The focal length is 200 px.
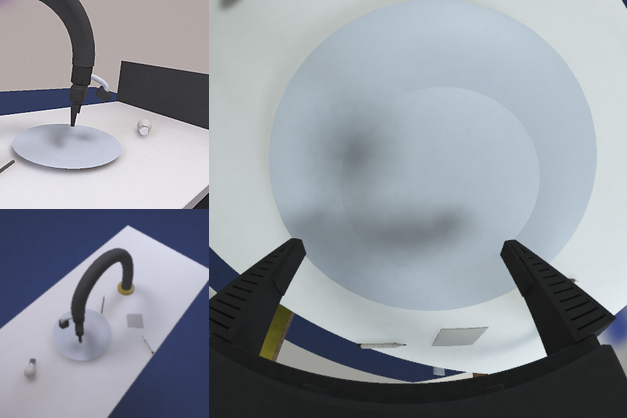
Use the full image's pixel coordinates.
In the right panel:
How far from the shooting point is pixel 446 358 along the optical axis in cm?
34.5

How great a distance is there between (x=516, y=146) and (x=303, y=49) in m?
0.163

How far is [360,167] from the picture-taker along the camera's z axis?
129 mm

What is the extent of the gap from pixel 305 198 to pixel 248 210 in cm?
9.2

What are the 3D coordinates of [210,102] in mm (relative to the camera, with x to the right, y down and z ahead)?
(-192, -101, 89)

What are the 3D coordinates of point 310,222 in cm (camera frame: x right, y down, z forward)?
(-8.7, 1.1, 14.3)

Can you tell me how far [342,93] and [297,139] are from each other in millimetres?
44

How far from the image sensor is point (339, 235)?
6.07 inches

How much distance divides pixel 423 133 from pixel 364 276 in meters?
0.136

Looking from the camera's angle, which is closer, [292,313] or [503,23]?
[503,23]

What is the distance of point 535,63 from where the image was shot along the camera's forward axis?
0.084 meters

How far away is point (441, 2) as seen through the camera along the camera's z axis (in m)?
0.066

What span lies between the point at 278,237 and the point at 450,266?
17.6cm

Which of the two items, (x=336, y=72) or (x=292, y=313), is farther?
(x=292, y=313)

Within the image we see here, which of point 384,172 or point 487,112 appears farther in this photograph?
point 384,172

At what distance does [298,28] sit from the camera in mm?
77

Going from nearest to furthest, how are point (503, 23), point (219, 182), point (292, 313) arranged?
point (503, 23) < point (219, 182) < point (292, 313)

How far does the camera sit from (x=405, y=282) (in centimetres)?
18.3

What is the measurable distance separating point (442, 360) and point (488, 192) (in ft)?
1.370

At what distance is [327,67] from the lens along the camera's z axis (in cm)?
8.6

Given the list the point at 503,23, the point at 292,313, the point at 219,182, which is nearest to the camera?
the point at 503,23

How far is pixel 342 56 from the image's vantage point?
0.084 meters

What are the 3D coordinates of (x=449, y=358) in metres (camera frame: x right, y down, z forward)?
(0.075, 0.334, 0.350)
